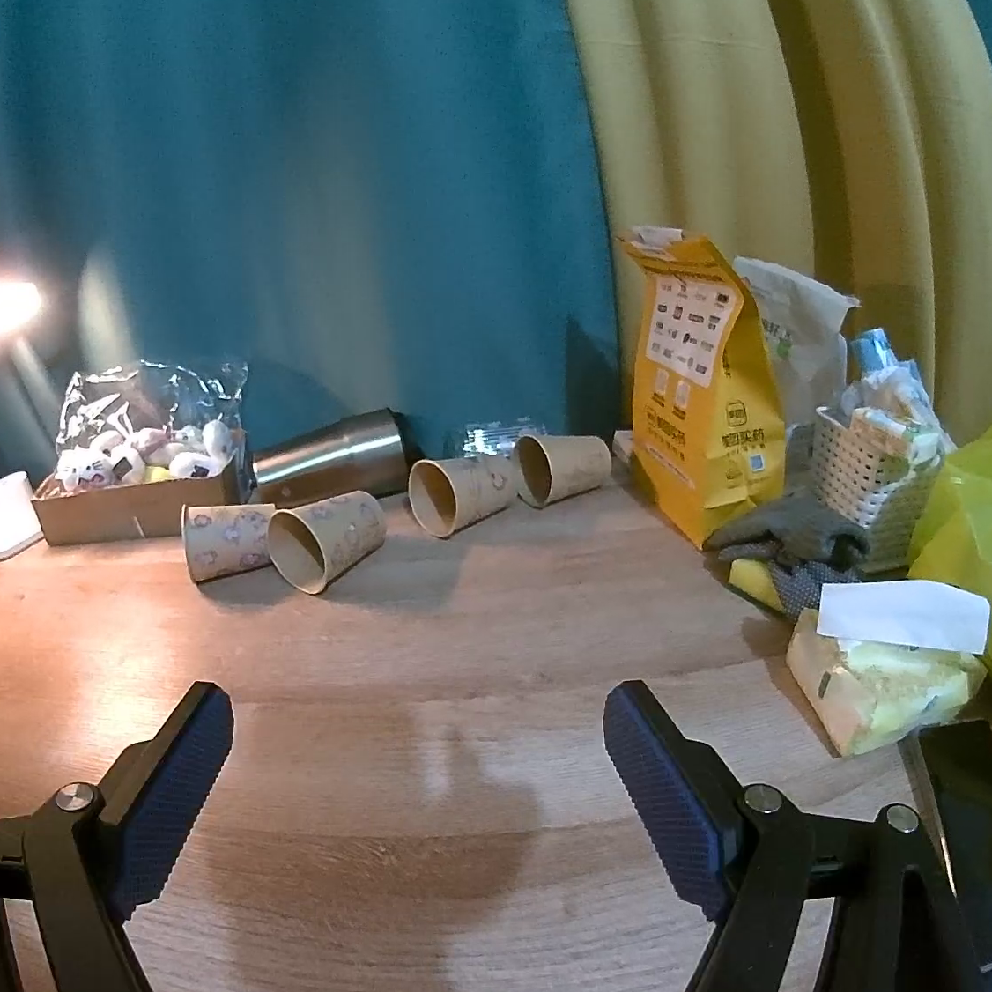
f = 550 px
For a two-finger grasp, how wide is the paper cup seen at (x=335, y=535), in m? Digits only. 0.06
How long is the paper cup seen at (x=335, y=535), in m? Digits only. 0.10
